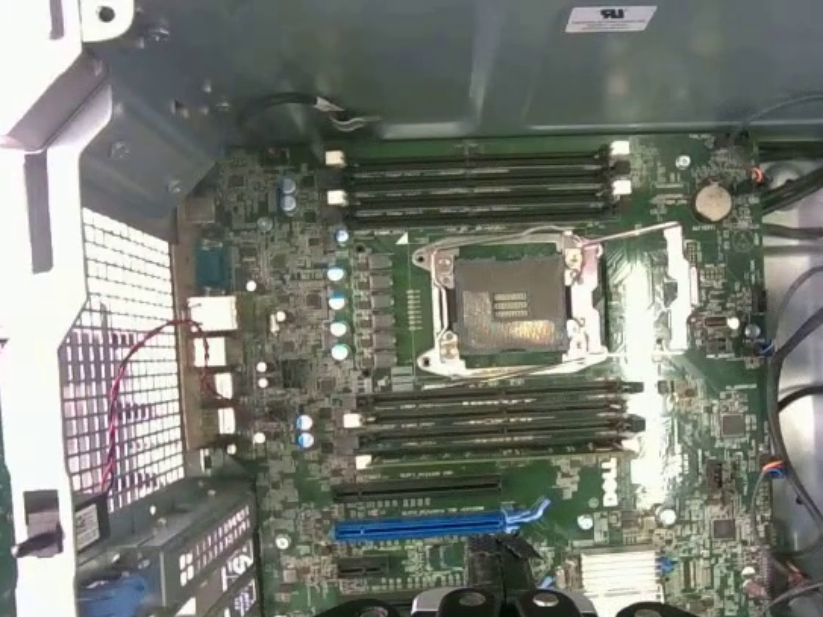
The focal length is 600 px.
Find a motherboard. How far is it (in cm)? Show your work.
Position in the image: (496, 334)
Edge pixels: (232, 388), (760, 382)
Size in pixels = sqrt((760 - 232)**2 + (388 - 382)**2) = 528 px
True size ~ 28.6 cm
Depth = focal length * true size / size in pixels = 600 * 28.6 / 528 = 32.5 cm
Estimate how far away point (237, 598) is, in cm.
29.1
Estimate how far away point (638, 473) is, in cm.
32.9
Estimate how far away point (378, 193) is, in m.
0.315
